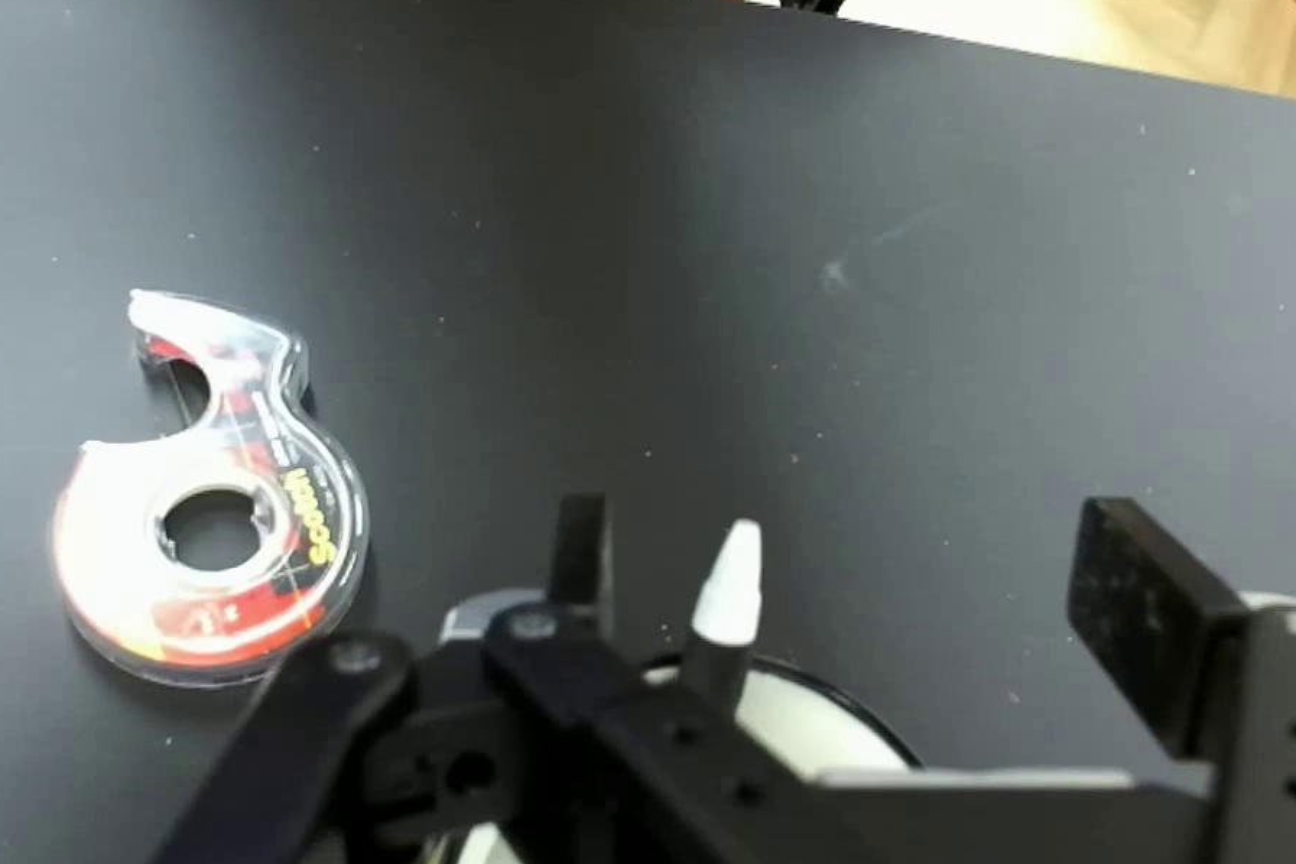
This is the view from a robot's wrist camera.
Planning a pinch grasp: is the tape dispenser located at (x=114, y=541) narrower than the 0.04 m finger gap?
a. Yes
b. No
b
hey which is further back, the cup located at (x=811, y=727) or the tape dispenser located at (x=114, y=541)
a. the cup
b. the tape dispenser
b
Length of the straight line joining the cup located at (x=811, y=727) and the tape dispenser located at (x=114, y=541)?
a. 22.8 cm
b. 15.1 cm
b
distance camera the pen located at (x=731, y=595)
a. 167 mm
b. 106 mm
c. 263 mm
a
